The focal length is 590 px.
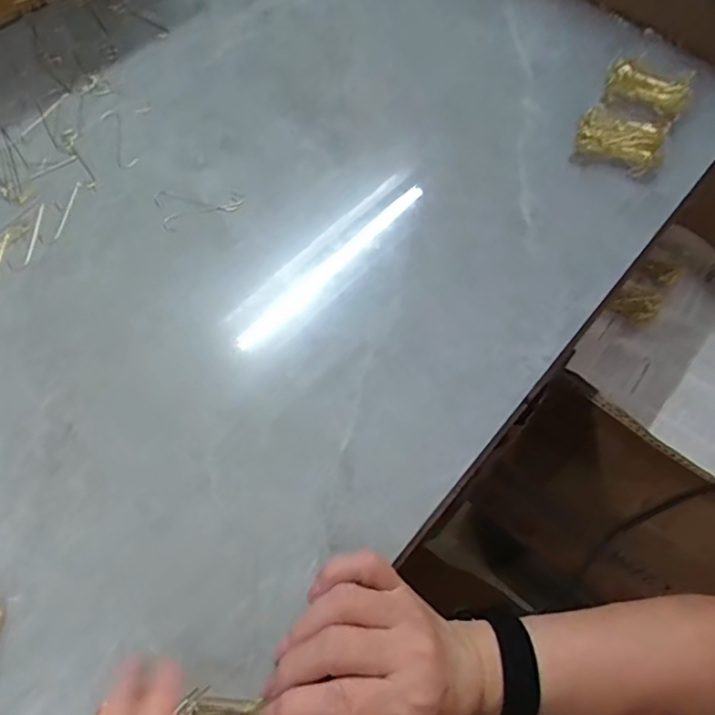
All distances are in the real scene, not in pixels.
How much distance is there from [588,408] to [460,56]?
370mm

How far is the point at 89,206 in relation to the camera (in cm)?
45.4

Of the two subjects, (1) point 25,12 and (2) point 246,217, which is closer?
(2) point 246,217

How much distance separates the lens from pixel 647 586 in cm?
72.2

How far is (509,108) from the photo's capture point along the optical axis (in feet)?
1.801

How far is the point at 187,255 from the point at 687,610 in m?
0.408

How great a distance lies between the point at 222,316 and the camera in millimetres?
417

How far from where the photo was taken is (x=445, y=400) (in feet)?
1.270

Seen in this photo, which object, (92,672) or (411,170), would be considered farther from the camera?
(411,170)

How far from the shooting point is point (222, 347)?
40.3cm

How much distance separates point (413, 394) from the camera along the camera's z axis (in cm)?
38.8

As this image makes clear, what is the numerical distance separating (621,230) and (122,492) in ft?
1.326

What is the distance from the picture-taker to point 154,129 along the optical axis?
49.3 centimetres

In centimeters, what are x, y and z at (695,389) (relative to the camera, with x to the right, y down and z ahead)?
(37.0, 3.5, 65.0)

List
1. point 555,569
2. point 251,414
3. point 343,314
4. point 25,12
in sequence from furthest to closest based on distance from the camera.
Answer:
point 555,569 → point 25,12 → point 343,314 → point 251,414

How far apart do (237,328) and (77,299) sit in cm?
11.2

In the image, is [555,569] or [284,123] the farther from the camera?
[555,569]

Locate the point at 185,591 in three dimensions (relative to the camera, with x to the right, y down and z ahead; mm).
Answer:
(-94, 128, 325)

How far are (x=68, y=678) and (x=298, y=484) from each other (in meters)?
0.153

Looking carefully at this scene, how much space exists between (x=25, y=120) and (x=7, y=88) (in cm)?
4.4

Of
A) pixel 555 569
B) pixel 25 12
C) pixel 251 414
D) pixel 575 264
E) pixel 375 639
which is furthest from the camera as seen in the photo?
pixel 555 569

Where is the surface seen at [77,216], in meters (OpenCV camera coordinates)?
(-0.211, -0.106, 0.447)

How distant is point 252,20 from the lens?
1.913 ft
